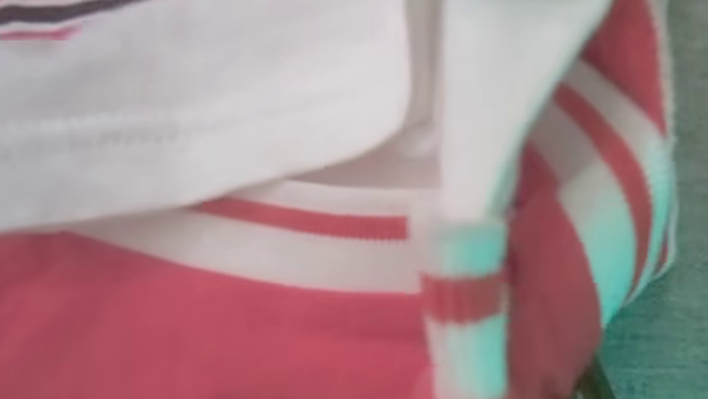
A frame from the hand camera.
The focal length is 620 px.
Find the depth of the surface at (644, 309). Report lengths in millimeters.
105 mm

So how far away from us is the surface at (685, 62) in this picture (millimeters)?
115 mm

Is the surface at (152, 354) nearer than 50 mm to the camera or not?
No

